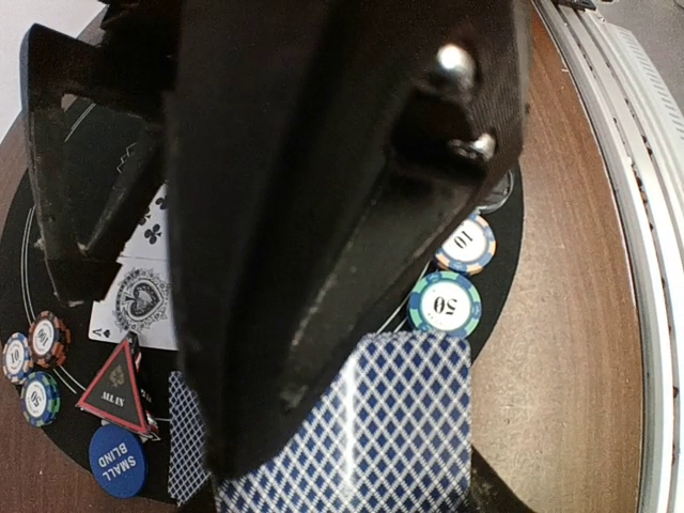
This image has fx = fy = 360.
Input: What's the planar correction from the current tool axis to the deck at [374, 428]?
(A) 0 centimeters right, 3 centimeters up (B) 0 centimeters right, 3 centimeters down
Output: (A)
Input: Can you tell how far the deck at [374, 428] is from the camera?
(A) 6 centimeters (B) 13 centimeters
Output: (A)
